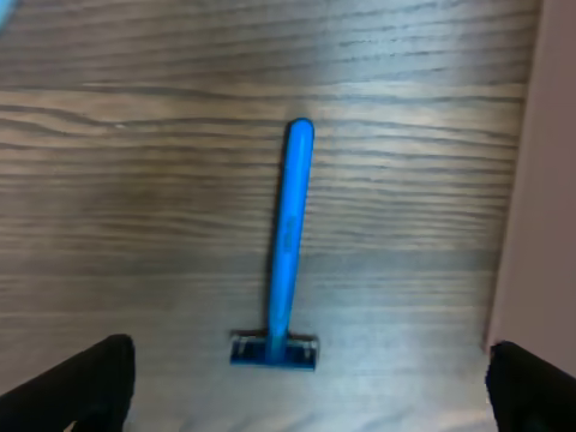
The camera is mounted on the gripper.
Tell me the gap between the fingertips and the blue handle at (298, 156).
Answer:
80mm
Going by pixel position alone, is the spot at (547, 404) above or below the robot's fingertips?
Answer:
below
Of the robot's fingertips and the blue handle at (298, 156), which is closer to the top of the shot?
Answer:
the blue handle at (298, 156)
